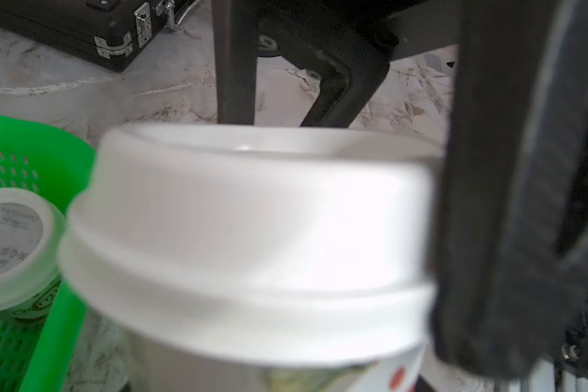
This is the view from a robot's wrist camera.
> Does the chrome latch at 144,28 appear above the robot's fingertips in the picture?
Yes.
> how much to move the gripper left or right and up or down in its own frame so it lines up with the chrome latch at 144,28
The gripper should go 15.1 cm left and 5.7 cm up.
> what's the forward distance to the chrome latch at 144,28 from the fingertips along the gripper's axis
I'd say 37.2 cm.
